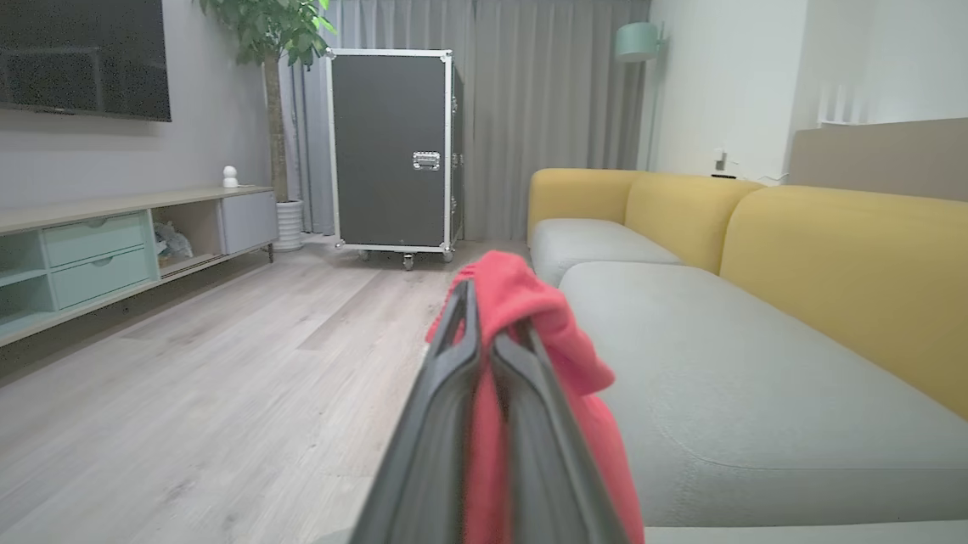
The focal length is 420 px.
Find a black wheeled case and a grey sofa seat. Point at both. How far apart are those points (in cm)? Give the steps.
Black wheeled case: pixel (388, 147), depth ≈ 240.2 cm
Grey sofa seat: pixel (746, 376), depth ≈ 73.1 cm
Gap in the image plane ≈ 133.5 cm
Depth gap = 240.2 - 73.1 = 167.1 cm
Straight-line distance = √(gap in the image plane² + depth gap²) = √(133.5² + 167.1²) = 213.9 cm
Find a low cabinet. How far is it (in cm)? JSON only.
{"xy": [92, 242], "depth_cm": 145.6}
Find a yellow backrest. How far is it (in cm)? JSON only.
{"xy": [874, 274], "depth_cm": 90.1}
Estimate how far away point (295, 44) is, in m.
2.63
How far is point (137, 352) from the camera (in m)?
1.47
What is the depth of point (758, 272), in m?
1.32
